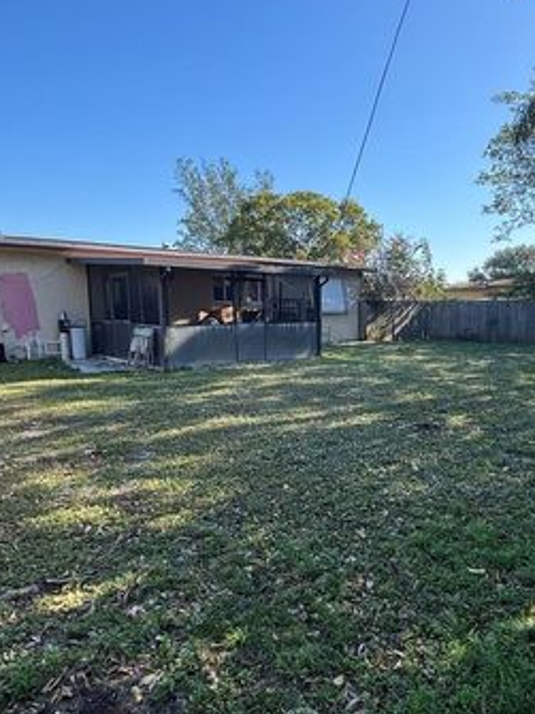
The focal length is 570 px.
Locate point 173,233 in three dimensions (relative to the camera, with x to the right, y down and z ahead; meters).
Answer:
(-4.99, -6.74, 33.04)

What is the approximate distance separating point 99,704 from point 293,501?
7.40 feet

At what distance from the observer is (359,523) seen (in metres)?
3.89

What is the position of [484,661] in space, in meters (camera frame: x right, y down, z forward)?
(0.94, 1.32, 2.28)

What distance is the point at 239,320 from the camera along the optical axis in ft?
47.2

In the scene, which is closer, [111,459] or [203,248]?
[111,459]

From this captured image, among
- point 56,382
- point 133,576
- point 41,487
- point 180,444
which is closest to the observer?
point 133,576

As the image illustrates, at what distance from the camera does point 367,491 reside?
449 cm

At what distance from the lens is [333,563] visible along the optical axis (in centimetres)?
333

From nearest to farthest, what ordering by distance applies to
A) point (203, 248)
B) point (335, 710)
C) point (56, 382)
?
1. point (335, 710)
2. point (56, 382)
3. point (203, 248)

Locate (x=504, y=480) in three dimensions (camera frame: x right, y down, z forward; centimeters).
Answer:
(201, 105, 455)

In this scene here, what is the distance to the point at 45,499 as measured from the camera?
467 cm

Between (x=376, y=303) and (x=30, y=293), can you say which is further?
(x=376, y=303)

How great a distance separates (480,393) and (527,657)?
692 cm

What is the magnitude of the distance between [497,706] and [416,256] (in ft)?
76.1

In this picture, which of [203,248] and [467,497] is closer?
[467,497]

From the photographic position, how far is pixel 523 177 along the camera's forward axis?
19.6 meters

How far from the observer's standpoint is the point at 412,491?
14.5 feet

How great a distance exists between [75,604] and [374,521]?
1.96m

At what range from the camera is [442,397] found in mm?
8461

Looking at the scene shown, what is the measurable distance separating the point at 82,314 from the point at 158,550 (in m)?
12.3

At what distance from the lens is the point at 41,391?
390 inches

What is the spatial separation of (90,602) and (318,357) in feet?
38.5
